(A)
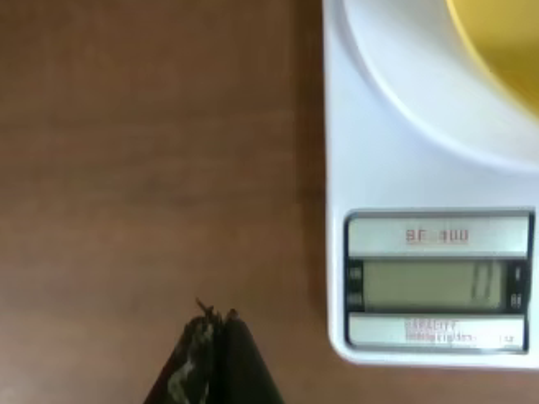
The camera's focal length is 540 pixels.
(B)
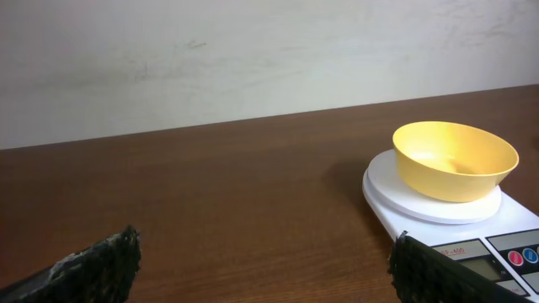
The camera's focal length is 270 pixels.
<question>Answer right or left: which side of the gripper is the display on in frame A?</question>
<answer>Right</answer>
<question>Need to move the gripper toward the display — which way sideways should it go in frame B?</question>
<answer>Right</answer>
